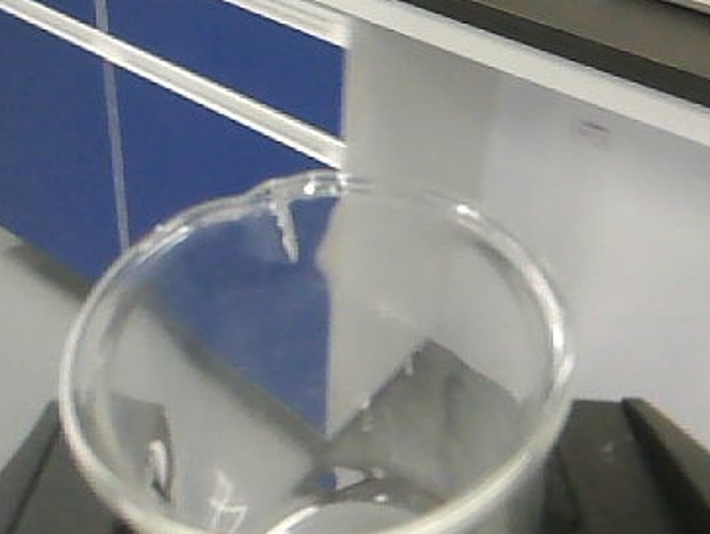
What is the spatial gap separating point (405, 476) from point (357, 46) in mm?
900

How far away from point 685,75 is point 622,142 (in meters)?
0.481

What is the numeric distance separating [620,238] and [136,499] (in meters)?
1.268

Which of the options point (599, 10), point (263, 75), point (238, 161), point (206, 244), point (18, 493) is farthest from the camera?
point (238, 161)

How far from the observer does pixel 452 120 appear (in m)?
1.245

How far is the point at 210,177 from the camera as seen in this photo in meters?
1.228

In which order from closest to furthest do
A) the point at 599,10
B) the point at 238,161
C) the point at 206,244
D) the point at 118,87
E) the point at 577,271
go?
the point at 206,244, the point at 599,10, the point at 238,161, the point at 118,87, the point at 577,271

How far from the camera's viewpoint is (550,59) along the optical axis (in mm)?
829

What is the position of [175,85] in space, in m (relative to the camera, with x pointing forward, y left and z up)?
(1.191, 0.221, 0.224)

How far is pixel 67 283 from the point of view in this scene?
1689 mm

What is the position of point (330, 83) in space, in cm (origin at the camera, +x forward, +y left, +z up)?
(102.5, 2.6, 19.5)

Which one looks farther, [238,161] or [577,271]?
[577,271]

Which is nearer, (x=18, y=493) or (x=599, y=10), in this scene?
(x=18, y=493)

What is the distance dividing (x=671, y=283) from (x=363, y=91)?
520 millimetres

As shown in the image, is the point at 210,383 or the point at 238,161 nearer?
the point at 210,383

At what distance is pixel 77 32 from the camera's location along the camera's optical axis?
4.166ft

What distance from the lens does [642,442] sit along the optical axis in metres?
0.105

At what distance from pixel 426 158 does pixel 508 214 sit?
0.221 metres

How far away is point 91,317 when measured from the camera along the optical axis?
0.111 m

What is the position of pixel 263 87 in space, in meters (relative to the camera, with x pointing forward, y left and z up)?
(1.094, 0.103, 0.204)

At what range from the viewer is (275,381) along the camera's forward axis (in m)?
0.130

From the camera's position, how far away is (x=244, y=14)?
1.060 m

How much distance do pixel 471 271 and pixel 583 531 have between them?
0.108ft
